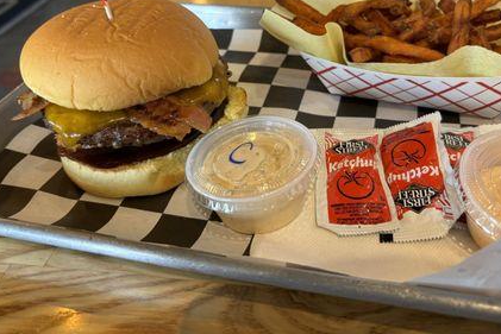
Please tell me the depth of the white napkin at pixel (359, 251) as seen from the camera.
About 14.4 inches.

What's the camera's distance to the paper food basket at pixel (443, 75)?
Around 17.2 inches.

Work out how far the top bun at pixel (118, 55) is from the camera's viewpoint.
About 16.1 inches.

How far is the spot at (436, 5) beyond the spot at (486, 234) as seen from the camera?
Close to 6.2 inches.

